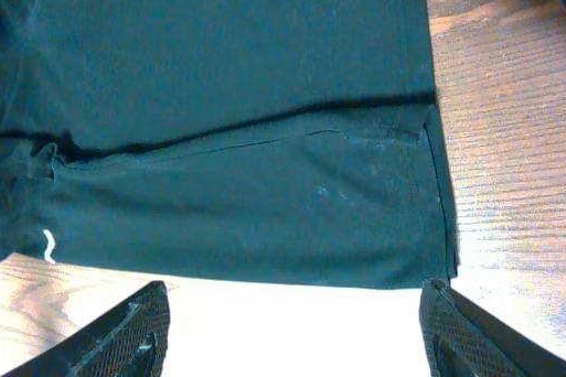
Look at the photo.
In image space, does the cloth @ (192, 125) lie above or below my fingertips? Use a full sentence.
In the image, the cloth @ (192, 125) is above the fingertips.
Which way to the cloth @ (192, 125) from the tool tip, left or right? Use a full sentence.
Relative to the end effector, the cloth @ (192, 125) falls on the left.
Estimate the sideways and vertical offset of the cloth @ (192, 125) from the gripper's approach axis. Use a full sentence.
The alignment correction needed for the cloth @ (192, 125) in gripper coordinates is 9.3 cm to the left and 2.3 cm down.
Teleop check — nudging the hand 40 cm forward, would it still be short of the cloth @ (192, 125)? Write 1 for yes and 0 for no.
0
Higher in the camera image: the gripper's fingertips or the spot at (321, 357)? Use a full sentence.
In the camera image, the gripper's fingertips appear higher than the spot at (321, 357).
